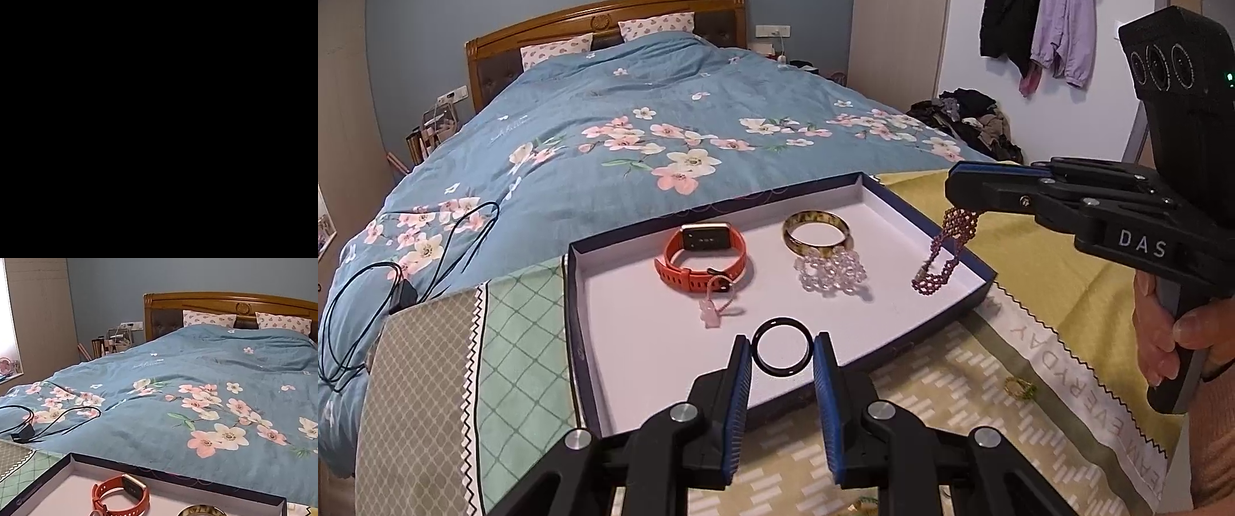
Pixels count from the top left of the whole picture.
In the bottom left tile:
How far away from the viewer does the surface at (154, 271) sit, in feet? 7.8
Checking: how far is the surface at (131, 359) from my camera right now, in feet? 4.8
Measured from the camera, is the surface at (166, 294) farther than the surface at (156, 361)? yes
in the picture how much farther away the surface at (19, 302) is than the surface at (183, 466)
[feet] 5.7
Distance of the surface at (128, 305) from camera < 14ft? yes
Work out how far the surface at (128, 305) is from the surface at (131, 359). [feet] 4.4
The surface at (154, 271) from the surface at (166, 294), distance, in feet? 0.9
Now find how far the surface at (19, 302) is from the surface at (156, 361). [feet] 6.0
